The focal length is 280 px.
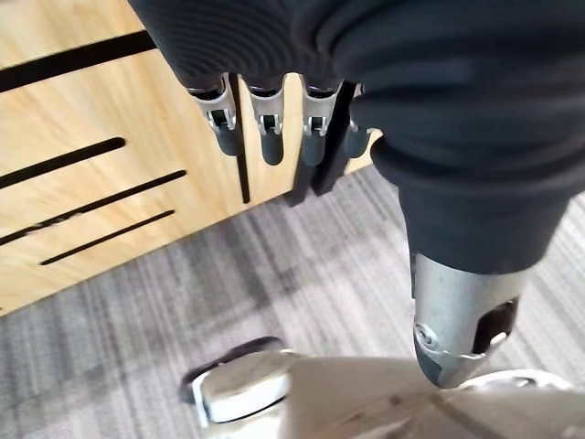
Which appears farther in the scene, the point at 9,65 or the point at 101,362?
the point at 101,362

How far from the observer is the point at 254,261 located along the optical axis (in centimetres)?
60.1

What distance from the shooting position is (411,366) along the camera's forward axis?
197 mm

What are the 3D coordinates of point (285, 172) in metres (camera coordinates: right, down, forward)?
(-0.028, -0.104, 0.517)

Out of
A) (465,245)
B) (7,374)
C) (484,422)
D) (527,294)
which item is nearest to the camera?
(465,245)

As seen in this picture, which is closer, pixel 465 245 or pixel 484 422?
pixel 465 245

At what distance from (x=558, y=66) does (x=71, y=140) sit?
1.081ft

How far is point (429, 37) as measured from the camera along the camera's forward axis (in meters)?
0.046

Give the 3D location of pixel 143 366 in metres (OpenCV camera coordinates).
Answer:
(-0.287, 0.251, 0.505)

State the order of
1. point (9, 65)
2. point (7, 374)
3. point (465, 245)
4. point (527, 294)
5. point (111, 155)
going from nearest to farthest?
point (465, 245) < point (9, 65) < point (111, 155) < point (7, 374) < point (527, 294)

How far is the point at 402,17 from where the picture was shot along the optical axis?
0.046m

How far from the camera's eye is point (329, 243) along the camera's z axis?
0.633 meters

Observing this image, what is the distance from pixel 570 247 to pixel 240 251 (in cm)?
81.8

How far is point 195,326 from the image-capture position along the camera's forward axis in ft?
1.768

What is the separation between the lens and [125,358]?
50.9 centimetres

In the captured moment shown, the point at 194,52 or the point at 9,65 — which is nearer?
the point at 194,52

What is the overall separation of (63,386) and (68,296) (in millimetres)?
160

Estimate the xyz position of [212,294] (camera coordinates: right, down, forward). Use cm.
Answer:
(-18.1, 13.5, 56.7)

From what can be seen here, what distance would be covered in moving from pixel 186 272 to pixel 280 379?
37.6cm

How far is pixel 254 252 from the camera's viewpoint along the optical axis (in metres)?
0.609

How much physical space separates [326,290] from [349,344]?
4.46 inches

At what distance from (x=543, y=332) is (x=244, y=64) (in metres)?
0.807

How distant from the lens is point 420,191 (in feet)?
0.208
